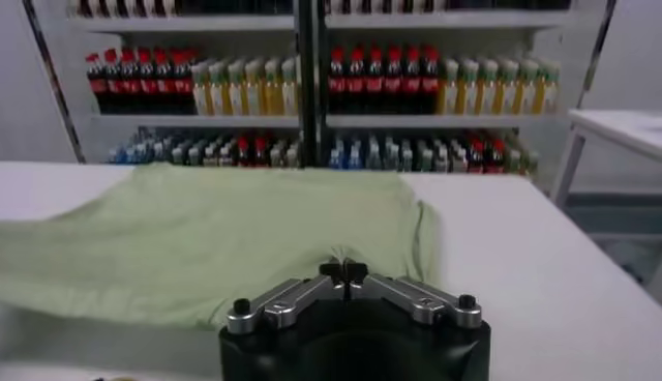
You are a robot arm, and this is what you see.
Tell me how far into the scene the surface at (357, 41) sits, measured from the camera. Use feet. Number only.
Answer: 4.9
How far does the camera sit from the surface at (278, 166) in feet? Number only.
Answer: 4.8
how far away is the surface at (278, 166) from the surface at (416, 214)
Use feet. Number only.
Answer: 3.4
How far is the surface at (33, 121) from where the picture was taken in feet? Number only.
Answer: 7.1
